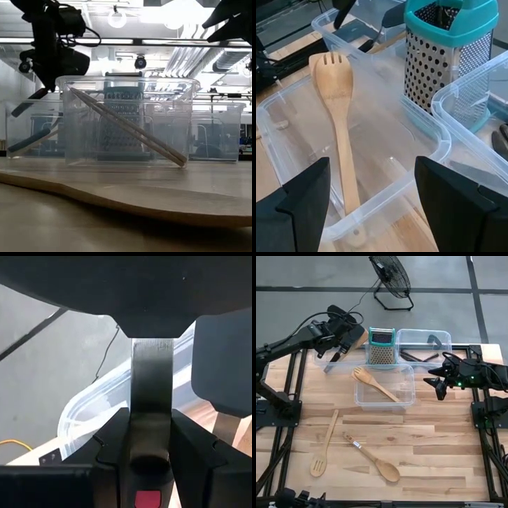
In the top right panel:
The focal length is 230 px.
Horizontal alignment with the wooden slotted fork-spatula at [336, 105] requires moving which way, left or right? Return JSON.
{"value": "left"}
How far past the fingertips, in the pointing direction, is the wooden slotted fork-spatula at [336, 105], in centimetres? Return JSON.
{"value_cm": 25}
